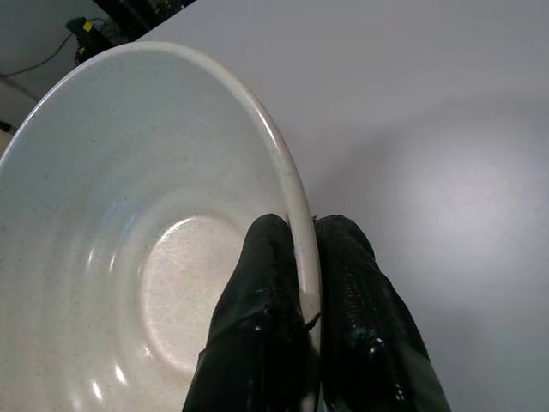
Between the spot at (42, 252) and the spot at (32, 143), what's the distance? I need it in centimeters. roughly 4.9 cm
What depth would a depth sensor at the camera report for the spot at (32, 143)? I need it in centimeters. roughly 14.9 cm
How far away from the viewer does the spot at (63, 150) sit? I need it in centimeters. roughly 15.2 cm
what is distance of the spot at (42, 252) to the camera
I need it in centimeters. roughly 15.9 cm
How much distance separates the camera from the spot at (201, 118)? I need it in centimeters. roughly 12.2 cm
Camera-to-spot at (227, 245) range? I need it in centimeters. roughly 13.6 cm
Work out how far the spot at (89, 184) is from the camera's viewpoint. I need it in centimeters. roughly 15.9 cm
